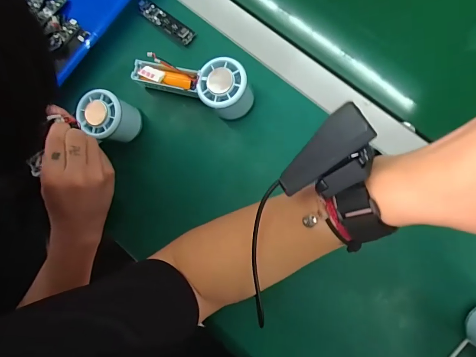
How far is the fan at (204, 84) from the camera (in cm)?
39.3
